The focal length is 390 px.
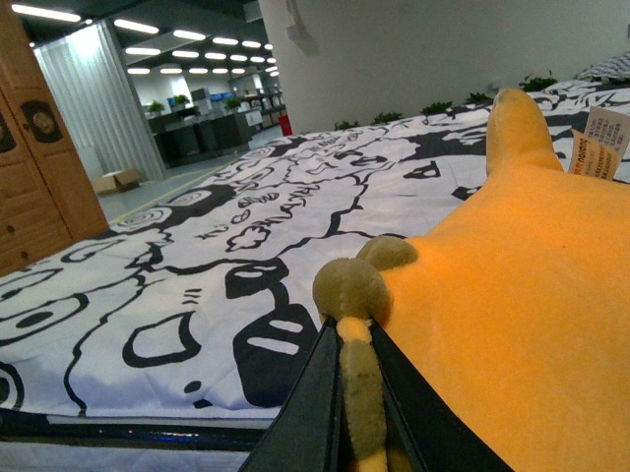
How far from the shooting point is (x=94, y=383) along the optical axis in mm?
318

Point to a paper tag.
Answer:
(596,143)

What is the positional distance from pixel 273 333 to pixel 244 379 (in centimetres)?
4.1

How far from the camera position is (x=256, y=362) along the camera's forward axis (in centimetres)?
28.7

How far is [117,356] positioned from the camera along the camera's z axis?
338mm

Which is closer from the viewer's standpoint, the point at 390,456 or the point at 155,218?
the point at 390,456

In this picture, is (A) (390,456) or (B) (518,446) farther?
(B) (518,446)

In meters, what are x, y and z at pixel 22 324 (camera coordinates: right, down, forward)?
(-0.338, 0.098, 0.448)

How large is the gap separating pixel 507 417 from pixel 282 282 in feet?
0.927

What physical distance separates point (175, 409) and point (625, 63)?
1.469m

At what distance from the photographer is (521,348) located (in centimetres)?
12.2

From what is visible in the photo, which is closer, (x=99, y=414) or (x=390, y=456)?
(x=390, y=456)

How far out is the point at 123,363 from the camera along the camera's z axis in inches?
12.83

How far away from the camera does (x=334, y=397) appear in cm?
7.0

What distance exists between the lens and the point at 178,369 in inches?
11.90

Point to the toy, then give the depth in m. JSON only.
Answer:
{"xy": [492, 296], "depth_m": 0.136}

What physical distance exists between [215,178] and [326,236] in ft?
2.424

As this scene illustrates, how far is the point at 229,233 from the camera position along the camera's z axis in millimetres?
566

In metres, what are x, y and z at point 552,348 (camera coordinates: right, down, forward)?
(0.076, 0.035, 0.124)

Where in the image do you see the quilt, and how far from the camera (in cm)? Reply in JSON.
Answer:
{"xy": [226, 216], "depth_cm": 69.6}
